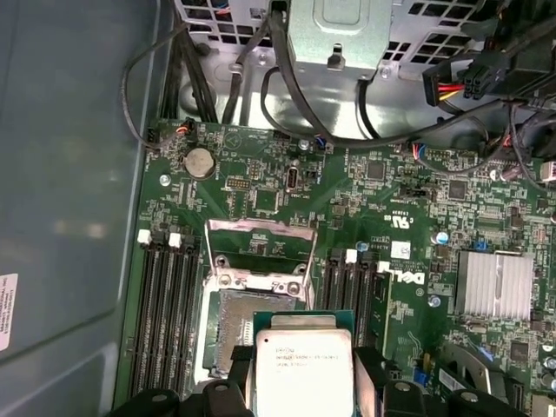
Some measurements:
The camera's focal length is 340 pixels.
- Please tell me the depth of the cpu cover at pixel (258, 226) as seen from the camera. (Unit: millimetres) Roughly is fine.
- That's 185 millimetres.
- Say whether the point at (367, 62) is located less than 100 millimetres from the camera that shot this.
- No
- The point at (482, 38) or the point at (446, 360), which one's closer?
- The point at (482, 38), by the look of it.
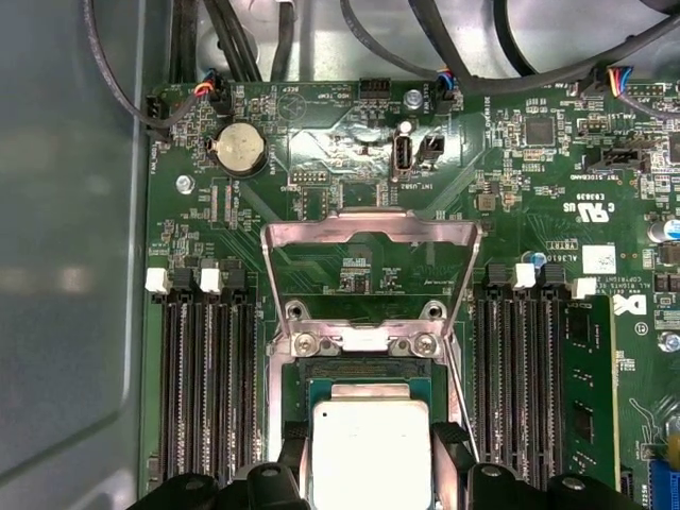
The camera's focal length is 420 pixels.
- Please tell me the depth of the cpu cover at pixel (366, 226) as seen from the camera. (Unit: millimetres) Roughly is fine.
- That's 115 millimetres.
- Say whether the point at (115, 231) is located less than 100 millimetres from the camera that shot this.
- No
